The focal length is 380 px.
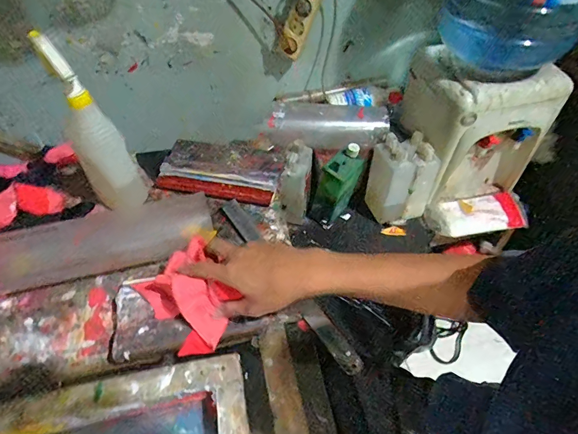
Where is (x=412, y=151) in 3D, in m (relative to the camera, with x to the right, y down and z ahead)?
(0.267, -0.141, 0.814)

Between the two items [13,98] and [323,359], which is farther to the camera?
[13,98]

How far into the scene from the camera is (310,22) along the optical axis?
788mm

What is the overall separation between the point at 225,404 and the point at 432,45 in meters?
0.775

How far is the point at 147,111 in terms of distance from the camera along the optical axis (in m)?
0.923

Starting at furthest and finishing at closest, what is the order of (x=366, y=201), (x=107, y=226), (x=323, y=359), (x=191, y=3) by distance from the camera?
(x=366, y=201) → (x=191, y=3) → (x=107, y=226) → (x=323, y=359)

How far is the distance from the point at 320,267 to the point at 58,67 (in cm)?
38.7

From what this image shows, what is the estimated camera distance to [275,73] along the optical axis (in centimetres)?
90.7

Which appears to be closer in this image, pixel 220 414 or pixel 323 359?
pixel 220 414

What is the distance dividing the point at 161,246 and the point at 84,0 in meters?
0.547

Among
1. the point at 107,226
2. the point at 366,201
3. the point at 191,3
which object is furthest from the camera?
the point at 366,201

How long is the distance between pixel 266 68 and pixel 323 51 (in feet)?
0.461

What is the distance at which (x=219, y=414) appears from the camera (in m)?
0.394

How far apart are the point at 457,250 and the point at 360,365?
28.45 inches

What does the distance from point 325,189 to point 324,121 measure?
15.7cm

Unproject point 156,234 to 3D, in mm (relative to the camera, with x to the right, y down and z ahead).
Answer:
(-198, 26, 560)

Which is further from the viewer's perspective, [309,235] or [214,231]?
[309,235]

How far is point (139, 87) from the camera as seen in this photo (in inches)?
34.69

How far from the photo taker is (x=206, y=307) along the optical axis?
1.521 ft

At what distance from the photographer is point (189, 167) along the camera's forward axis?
646 mm

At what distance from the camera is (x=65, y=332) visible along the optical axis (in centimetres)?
48.3

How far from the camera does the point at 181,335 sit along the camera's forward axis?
0.463 metres

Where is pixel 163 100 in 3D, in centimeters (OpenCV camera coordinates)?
(-30.5, -28.3, 91.4)
